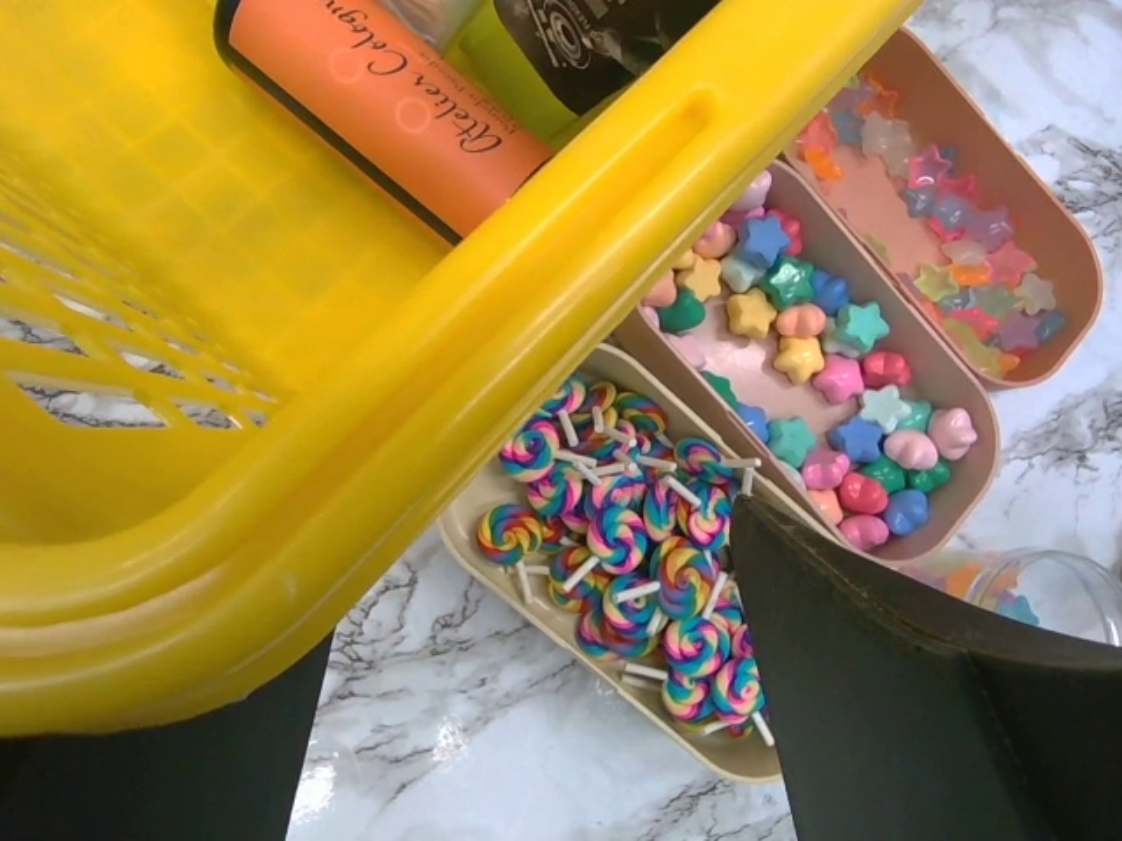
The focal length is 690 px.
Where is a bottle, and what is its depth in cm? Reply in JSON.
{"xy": [340, 62], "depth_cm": 24.0}
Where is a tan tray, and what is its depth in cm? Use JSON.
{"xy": [745, 761], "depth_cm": 26.6}
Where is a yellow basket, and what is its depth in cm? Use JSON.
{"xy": [312, 454], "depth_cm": 5.1}
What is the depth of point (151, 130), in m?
0.275
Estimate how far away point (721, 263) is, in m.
0.310
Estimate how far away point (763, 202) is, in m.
0.311
